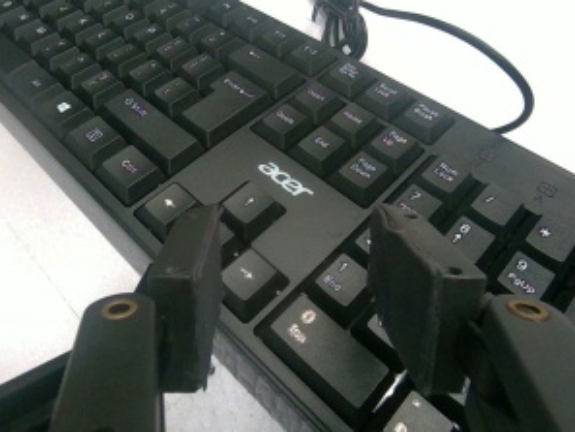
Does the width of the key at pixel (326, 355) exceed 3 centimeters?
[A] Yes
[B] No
B

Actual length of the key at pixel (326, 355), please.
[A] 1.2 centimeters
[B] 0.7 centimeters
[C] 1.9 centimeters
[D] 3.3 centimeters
D

